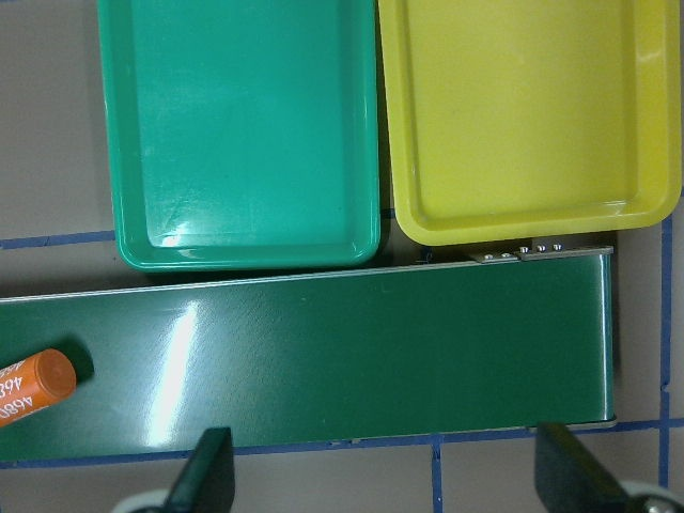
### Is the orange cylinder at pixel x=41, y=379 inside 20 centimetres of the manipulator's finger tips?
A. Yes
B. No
B

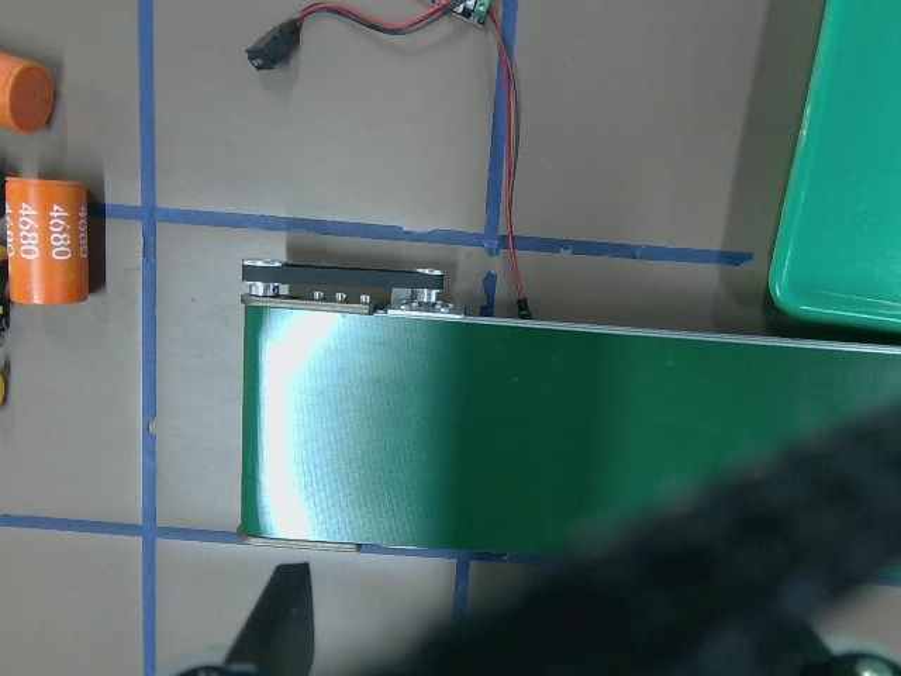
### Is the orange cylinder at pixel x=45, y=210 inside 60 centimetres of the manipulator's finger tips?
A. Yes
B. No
A

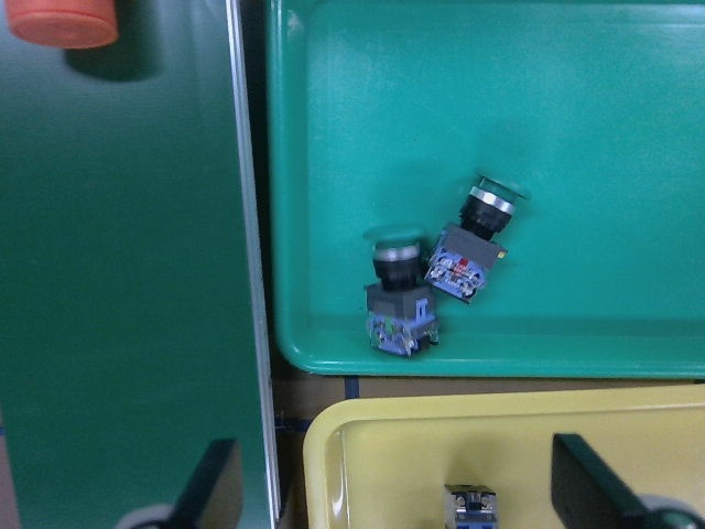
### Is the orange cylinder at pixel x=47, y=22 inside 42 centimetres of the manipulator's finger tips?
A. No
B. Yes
B

